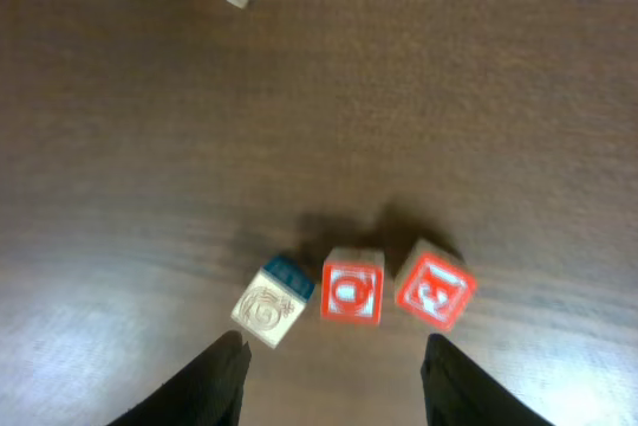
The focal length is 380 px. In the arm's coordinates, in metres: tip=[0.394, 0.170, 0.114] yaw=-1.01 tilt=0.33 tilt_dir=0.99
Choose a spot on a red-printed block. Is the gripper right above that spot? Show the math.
Red-printed block: pixel (352, 271)
Going straight down, the gripper lands at: (361, 257)
Offset right in the picture ~ -0.004 m
Offset up in the picture ~ -0.006 m
Picture right, in the arm's axes = (cos(yaw), sin(yaw)) = (cos(-1.01), sin(-1.01)) = (0.532, -0.847)
Picture up, in the arm's axes = (-sin(yaw), cos(yaw)) = (0.847, 0.532)
Move = offset right * picture right + offset up * picture up = -0.004 * (0.532, -0.847) + (-0.006) * (0.847, 0.532) = (-0.007, 0.000) m
New position = tip + move = (0.394, 0.170) + (-0.007, 0.000) = (0.387, 0.170) m
Distance to move = sqrt((-0.007)**2 + 0.000**2) = 0.007 m
Lined up (within 0.02 m)? 0.007 < 0.02, so yes
